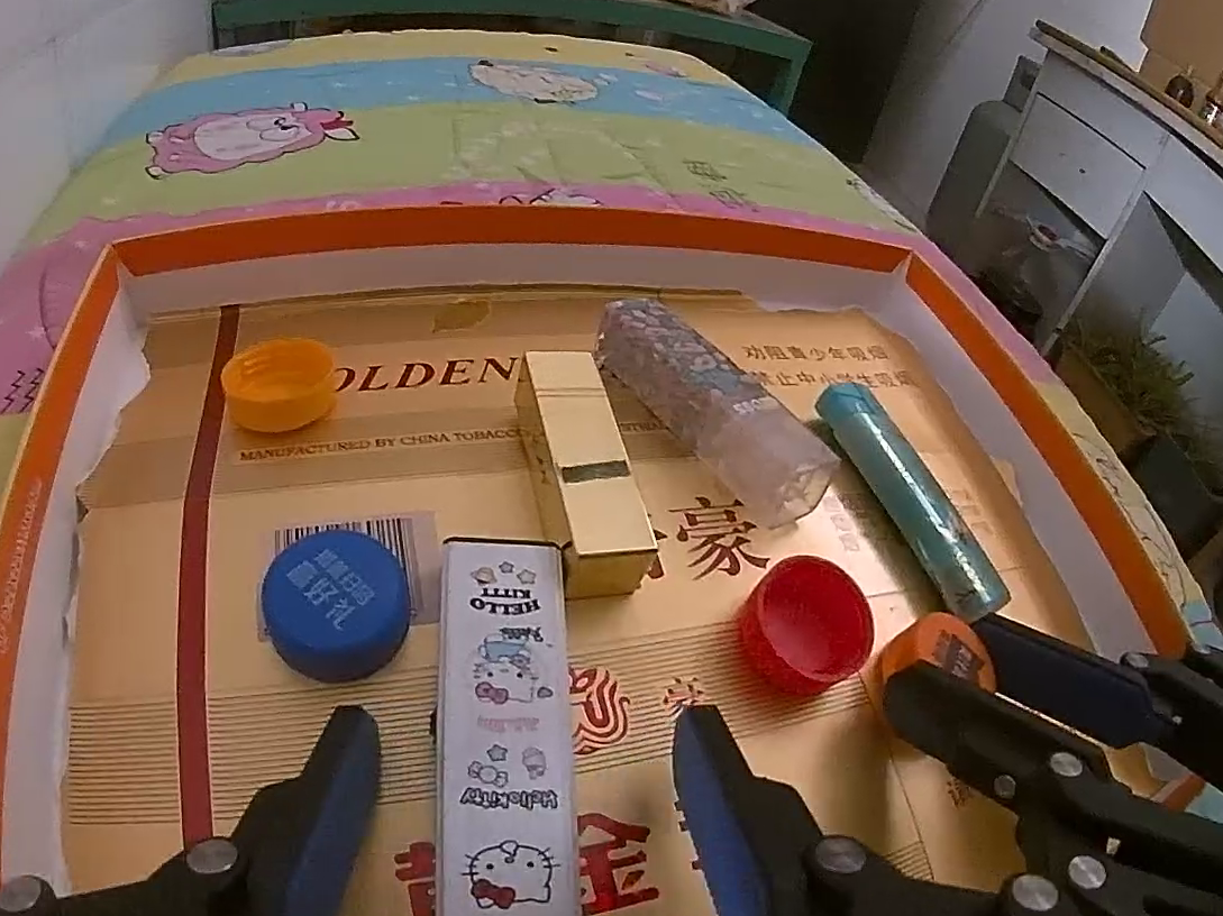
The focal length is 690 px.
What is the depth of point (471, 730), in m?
0.119
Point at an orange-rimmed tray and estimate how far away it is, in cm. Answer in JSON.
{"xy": [35, 478], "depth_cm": 12.5}
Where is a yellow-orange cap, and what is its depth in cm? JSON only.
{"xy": [279, 383], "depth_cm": 17.1}
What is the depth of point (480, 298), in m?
0.217
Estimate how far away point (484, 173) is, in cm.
28.8
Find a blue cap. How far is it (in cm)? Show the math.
Pixel: (335, 607)
Opposite edges: (335, 524), (338, 683)
Apparent span = √((338 − 335)² + (683 − 524)²) = 159 px
Real span ≈ 3.2 cm
Distance from the camera = focal length × real span / apparent span = 690 × 3.2 / 159 = 13.9 cm
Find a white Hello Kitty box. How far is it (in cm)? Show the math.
Pixel: (507, 748)
Opposite edges: (436, 736), (571, 736)
Apparent span = 571 − 436 = 135 px
Real span ≈ 2.4 cm
Distance from the camera = focal length × real span / apparent span = 690 × 2.4 / 135 = 12.3 cm
